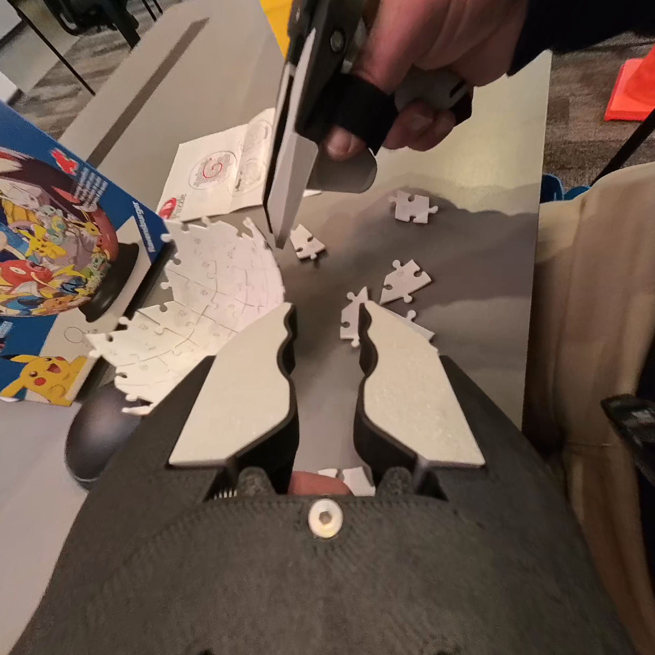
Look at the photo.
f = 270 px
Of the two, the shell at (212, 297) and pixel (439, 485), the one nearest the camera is pixel (439, 485).
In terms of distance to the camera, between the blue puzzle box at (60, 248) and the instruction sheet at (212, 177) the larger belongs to the instruction sheet.
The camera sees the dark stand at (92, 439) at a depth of 8.4 inches.
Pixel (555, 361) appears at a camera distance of 7.1 inches.
